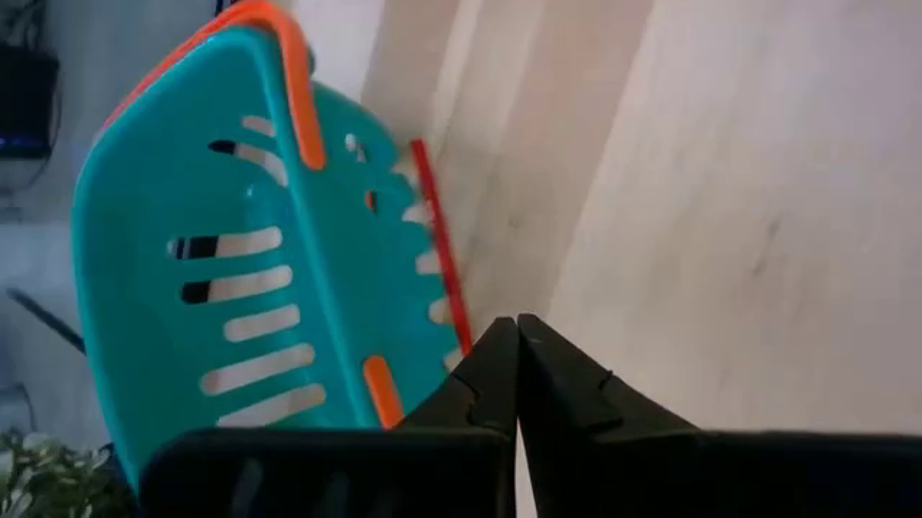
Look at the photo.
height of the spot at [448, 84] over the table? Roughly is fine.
approx. 0 cm
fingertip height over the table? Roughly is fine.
approx. 11 cm
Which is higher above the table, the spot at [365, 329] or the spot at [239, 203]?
the spot at [365, 329]
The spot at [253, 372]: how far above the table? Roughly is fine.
approx. 2 cm
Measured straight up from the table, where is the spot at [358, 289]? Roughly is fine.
approx. 9 cm
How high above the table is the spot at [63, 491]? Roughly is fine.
approx. 11 cm
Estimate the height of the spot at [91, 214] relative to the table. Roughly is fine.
approx. 9 cm
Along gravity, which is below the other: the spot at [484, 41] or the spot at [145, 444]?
the spot at [484, 41]
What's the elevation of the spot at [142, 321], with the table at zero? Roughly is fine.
approx. 7 cm
